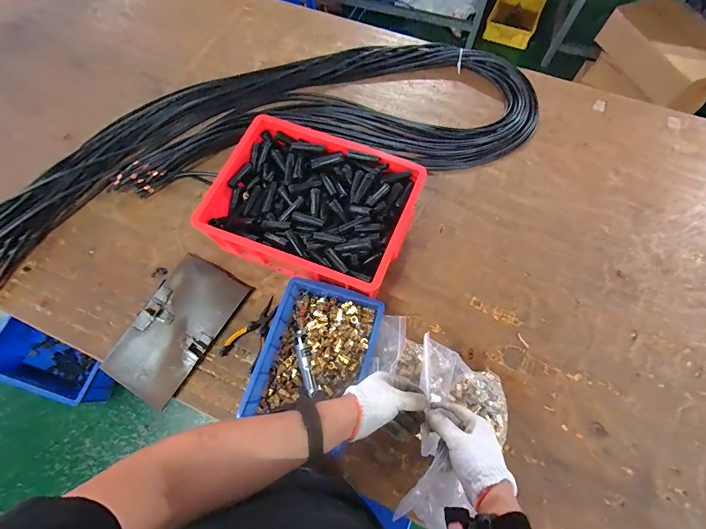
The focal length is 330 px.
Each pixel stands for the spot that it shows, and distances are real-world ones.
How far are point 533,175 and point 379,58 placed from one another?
56.9 centimetres

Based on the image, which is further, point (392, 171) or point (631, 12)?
point (631, 12)

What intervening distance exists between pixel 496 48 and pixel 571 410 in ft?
7.550

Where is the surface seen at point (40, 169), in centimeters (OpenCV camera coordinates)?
(-87.6, -26.7, 93.0)

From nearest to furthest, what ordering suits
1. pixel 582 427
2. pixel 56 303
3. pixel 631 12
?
pixel 582 427 → pixel 56 303 → pixel 631 12

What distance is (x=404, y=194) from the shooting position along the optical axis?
710 millimetres

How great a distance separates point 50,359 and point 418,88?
182.9 centimetres

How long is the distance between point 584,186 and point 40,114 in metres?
1.484

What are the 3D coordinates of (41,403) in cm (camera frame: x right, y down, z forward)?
(-129.2, 57.8, 137.3)

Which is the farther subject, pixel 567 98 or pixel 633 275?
pixel 567 98

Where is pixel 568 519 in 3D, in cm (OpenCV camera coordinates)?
(39.9, 47.1, 61.3)

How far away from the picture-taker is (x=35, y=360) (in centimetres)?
144.7

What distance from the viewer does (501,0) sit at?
2137 mm

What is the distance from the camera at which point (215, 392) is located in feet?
2.290

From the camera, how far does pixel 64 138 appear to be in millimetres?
918

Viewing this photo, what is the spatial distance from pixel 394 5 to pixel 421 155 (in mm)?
1554

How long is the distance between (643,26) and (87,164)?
2235 mm

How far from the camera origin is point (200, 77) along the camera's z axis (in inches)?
40.45

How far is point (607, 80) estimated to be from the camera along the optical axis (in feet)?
5.528

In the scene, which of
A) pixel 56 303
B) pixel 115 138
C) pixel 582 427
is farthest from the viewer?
pixel 115 138

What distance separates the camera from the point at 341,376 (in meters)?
0.649

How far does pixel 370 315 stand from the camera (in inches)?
26.80

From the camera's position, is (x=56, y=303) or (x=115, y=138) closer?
(x=56, y=303)
